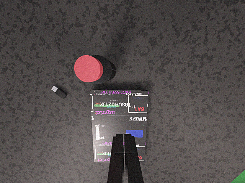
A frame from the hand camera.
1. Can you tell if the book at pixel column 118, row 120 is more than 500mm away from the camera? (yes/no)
no
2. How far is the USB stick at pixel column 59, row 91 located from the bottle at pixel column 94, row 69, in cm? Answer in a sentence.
The vector from the USB stick at pixel column 59, row 91 to the bottle at pixel column 94, row 69 has a length of 16.8cm.
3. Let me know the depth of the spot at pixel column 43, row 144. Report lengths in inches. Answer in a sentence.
The distance between the lens and the spot at pixel column 43, row 144 is 10.5in.
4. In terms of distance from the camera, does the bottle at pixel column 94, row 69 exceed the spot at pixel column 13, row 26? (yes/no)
no
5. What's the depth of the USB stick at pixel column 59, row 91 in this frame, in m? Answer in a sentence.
The USB stick at pixel column 59, row 91 has a depth from the camera of 0.228m.
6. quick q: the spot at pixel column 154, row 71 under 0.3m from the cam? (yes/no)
yes
